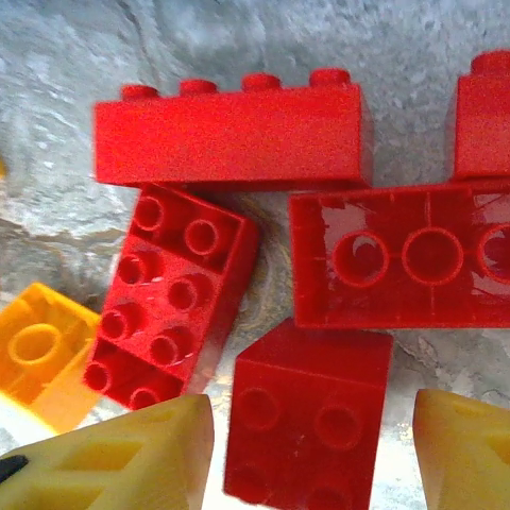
Counting the small orange-yellow plastic brick seen at (28, 355) and the small red plastic brick seen at (309, 388), how many lie further right in the image than the small red plastic brick seen at (309, 388): none or one?
1: one 2: none
-> 2
Would it be wrong to deny that the small red plastic brick seen at (309, 388) is to the right of the small orange-yellow plastic brick seen at (28, 355), from the camera's perspective?
1: yes 2: no
-> 1
